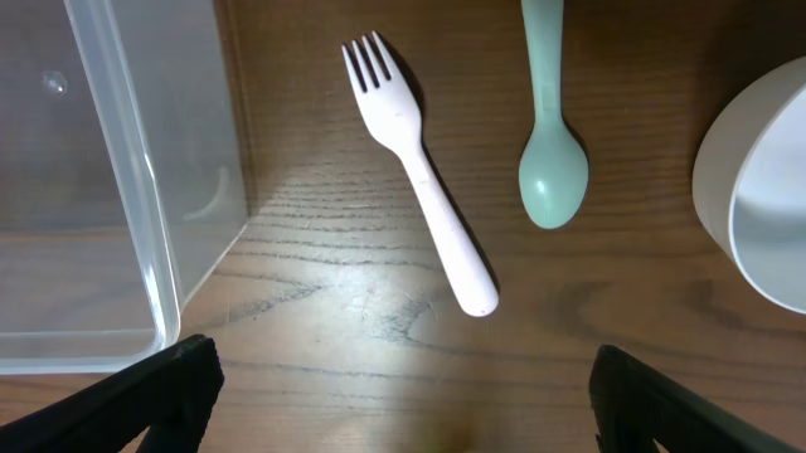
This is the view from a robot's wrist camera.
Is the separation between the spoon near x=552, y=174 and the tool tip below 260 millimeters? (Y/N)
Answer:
Y.
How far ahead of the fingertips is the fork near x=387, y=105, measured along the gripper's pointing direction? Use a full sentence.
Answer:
Moving straight along its axis, the tool tip reaches the level of the fork near x=387, y=105 after 121 millimeters.
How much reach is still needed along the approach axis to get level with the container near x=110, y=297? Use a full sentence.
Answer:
Along the tool axis, the container near x=110, y=297 sits beyond the tool tip by 127 millimeters.
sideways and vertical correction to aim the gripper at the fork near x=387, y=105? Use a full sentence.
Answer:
The gripper is lined up with the fork near x=387, y=105 once it moves 6 millimeters left and 44 millimeters up.
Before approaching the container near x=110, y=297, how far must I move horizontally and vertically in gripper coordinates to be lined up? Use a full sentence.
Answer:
To line the gripper up with the container near x=110, y=297 in its own frame, it should move 172 millimeters left and 67 millimeters down.
